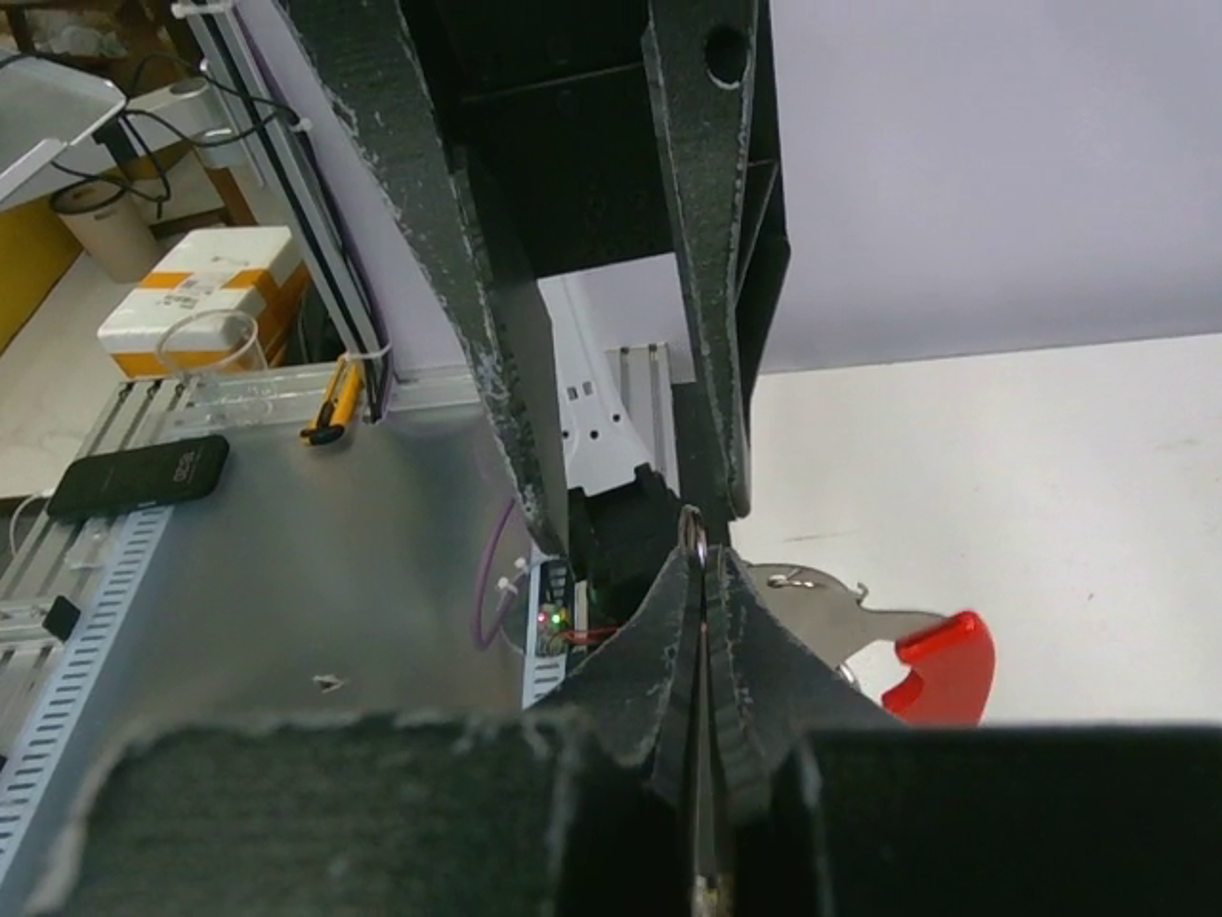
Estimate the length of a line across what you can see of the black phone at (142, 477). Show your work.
Actual size ≈ 15.9 cm
Opposite edges: (53, 493), (224, 464)
Size in the image = √((224 − 53)² + (493 − 464)²) = 173 px
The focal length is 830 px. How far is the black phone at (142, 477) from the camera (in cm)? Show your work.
Distance from the camera = focal length × actual size / size in the image = 830 × 15.9 / 173 = 76.3 cm
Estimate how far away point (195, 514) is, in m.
0.740
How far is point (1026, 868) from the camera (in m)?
0.030
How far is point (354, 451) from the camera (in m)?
0.785
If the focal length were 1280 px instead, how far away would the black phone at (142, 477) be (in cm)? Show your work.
Distance from the camera = focal length × actual size / size in the image = 1280 × 15.9 / 173 = 117.6 cm
